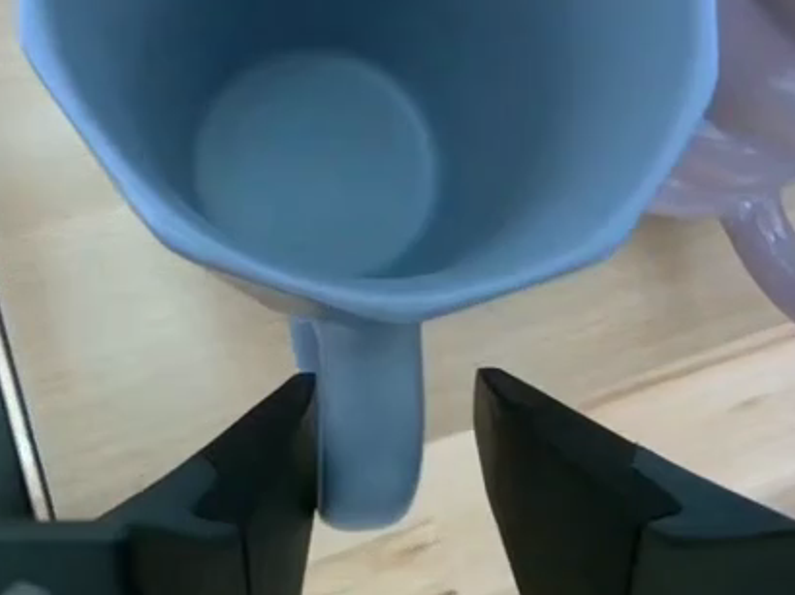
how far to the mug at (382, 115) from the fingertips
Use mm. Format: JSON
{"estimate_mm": 60}

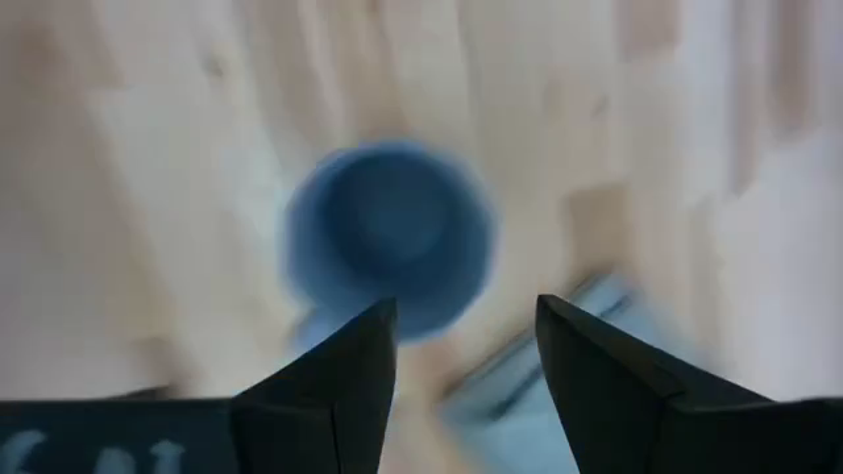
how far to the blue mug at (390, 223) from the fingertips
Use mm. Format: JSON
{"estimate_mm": 146}

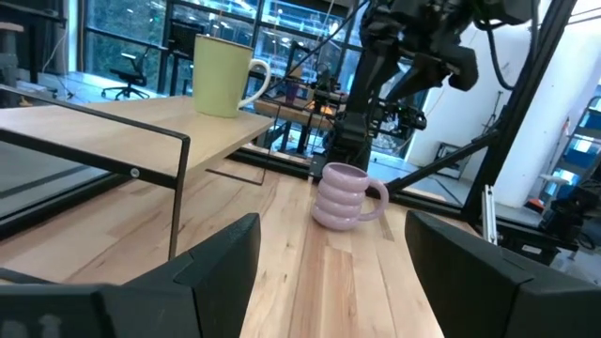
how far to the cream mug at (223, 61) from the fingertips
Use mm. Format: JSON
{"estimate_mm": 432}

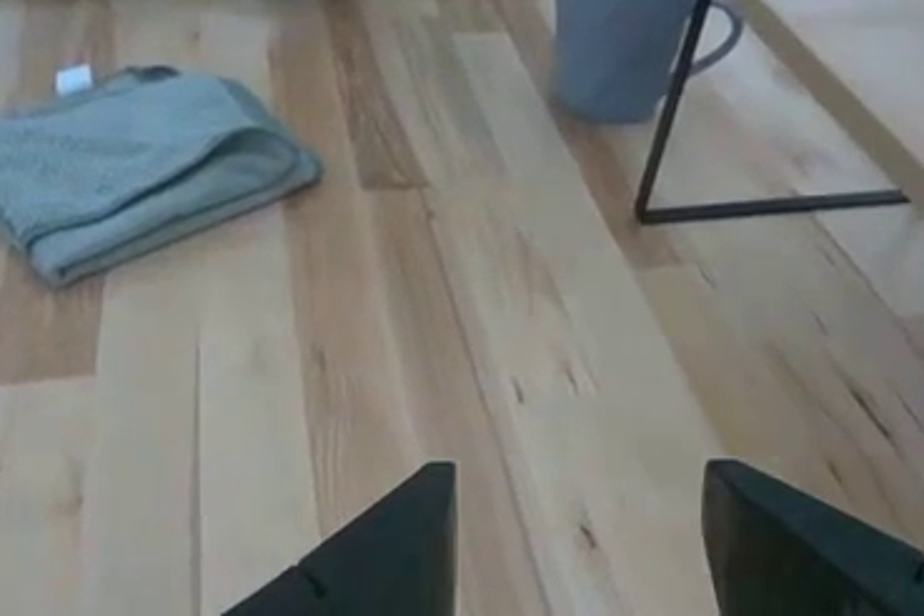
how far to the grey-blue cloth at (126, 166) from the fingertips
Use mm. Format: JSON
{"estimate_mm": 402}

